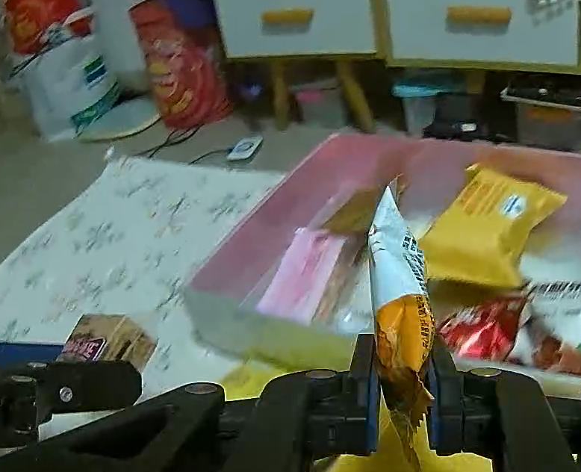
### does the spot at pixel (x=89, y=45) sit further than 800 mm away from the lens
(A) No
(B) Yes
(B)

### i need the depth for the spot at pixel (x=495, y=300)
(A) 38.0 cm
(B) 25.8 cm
(B)

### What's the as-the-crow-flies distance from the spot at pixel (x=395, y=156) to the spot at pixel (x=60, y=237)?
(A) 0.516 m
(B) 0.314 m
(B)

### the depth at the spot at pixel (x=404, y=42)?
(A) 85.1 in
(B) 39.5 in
(B)

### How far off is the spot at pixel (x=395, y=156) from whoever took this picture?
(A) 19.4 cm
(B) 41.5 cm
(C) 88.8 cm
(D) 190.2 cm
(B)

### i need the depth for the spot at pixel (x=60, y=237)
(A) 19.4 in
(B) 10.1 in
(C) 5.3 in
(A)

